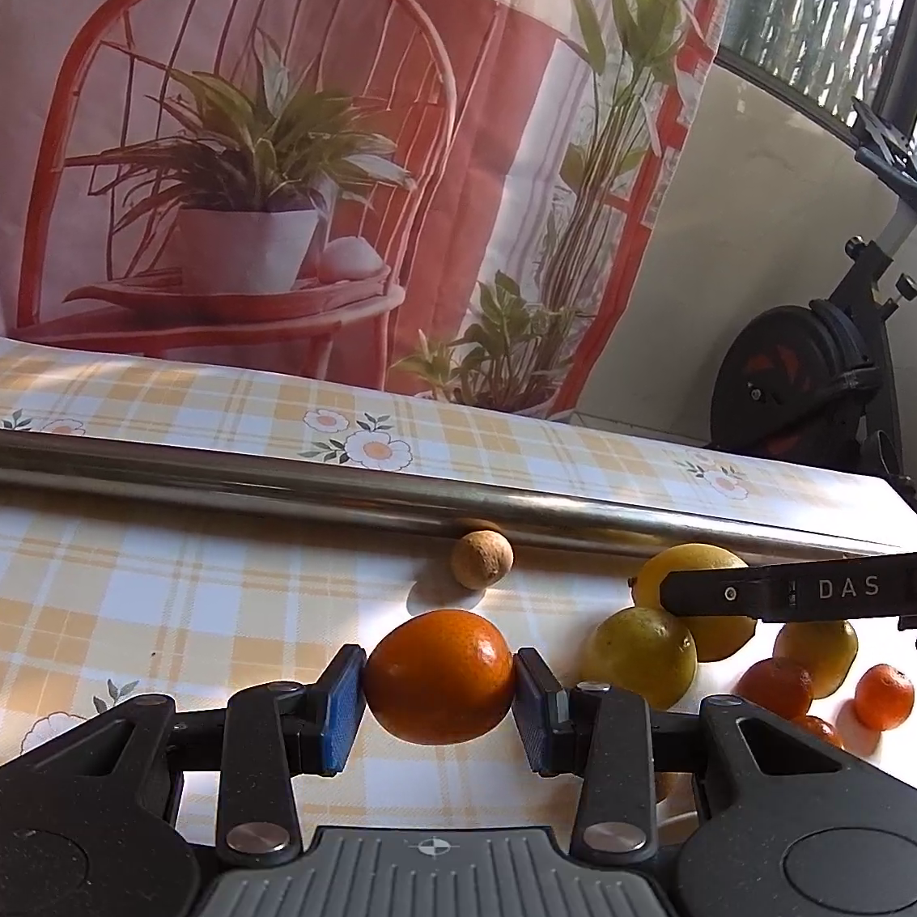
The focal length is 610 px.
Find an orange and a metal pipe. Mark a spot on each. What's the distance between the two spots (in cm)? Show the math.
Orange: at (439, 678), depth ≈ 12.9 cm
Metal pipe: at (233, 481), depth ≈ 25.6 cm
Difference across the image ≈ 10.3 cm
Depth difference = 25.6 − 12.9 = 12.7 cm
Straight-line distance = √(difference across the image² + depth difference²) = √(10.3² + 12.7²) = 16.4 cm
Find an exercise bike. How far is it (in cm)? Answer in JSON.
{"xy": [804, 390], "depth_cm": 108.3}
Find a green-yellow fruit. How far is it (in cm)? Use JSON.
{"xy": [642, 649], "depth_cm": 21.9}
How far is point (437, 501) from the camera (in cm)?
27.8
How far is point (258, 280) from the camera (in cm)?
52.0
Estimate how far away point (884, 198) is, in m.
1.097
